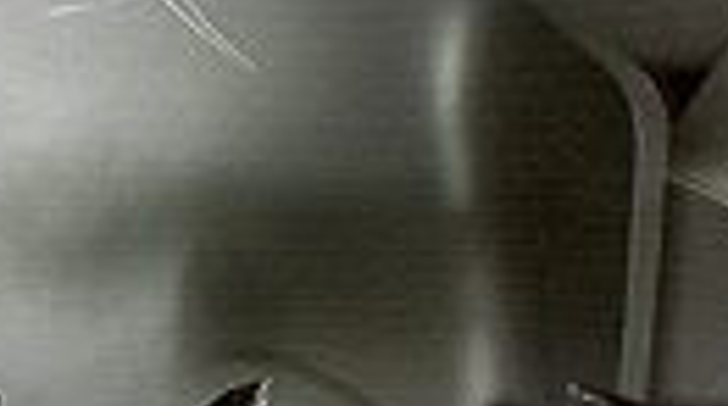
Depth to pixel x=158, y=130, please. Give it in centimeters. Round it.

14 cm

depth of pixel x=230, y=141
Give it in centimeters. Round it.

14 cm

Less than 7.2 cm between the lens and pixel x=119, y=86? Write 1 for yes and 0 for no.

0

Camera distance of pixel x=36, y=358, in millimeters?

127 mm

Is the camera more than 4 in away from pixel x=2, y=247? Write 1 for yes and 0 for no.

1

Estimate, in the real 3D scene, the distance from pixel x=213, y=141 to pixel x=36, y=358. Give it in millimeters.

76 mm

